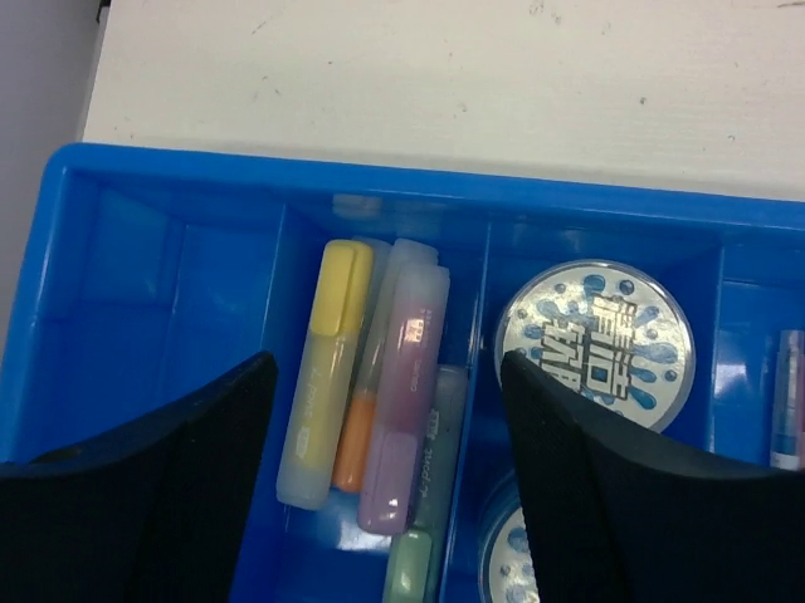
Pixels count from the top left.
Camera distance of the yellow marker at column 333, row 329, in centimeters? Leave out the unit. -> 21.1
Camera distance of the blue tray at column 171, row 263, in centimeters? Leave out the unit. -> 25.4
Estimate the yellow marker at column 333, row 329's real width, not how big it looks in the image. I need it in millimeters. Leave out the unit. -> 21
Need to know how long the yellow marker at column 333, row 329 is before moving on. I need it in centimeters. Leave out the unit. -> 11.6
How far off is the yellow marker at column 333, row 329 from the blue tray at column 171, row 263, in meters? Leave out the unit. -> 0.106
